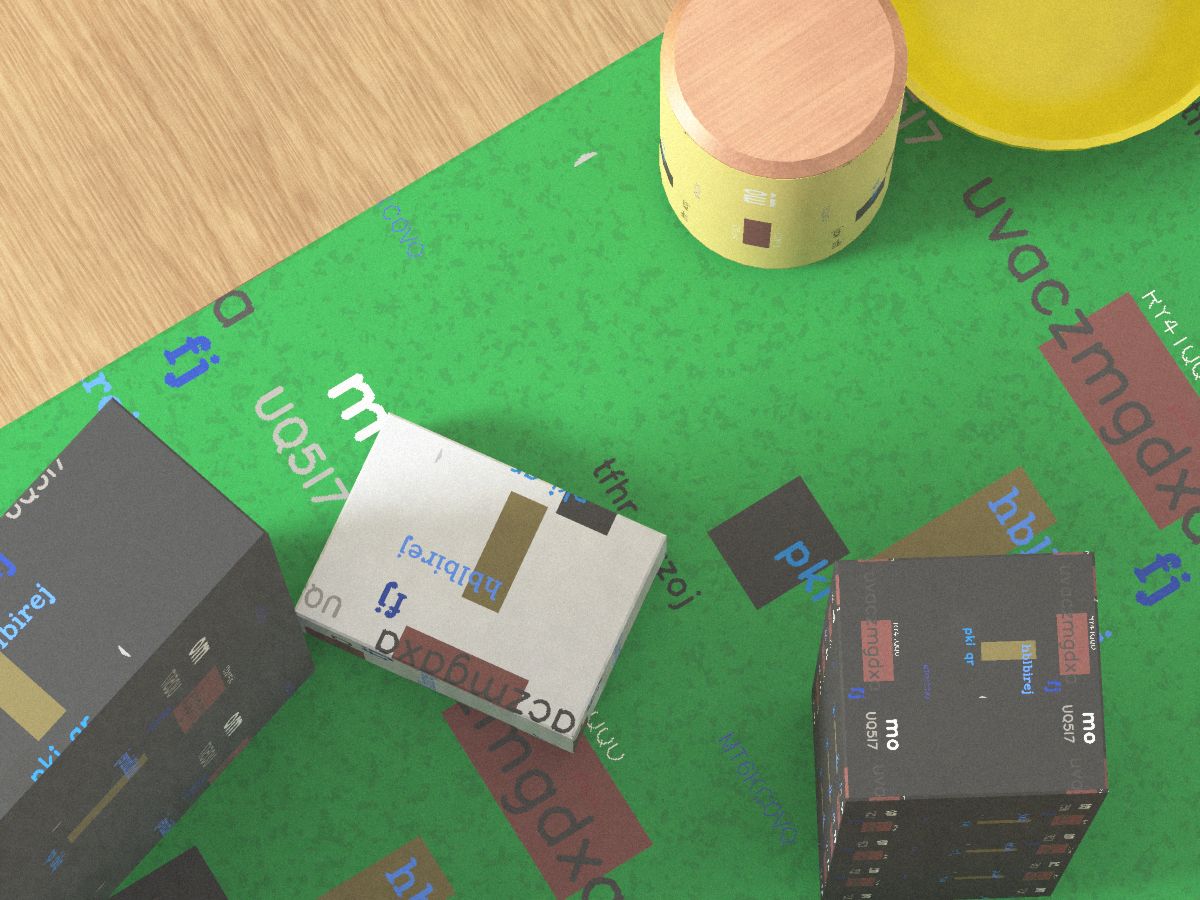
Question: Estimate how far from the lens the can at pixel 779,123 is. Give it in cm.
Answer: In this image, the depth of the can at pixel 779,123 is roughly 148 cm.

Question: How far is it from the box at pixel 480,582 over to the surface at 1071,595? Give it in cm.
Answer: The real-world distance between the box at pixel 480,582 and the surface at 1071,595 is approximately 24 cm.

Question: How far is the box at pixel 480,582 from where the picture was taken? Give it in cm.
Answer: The box at pixel 480,582 sits 153 cm from the camera.

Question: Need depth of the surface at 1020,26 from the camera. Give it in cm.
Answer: Relative to the camera, the surface at 1020,26 sits at a depth of 159 cm.

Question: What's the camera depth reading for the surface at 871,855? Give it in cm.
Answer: The camera is separated from the surface at 871,855 by 144 cm.

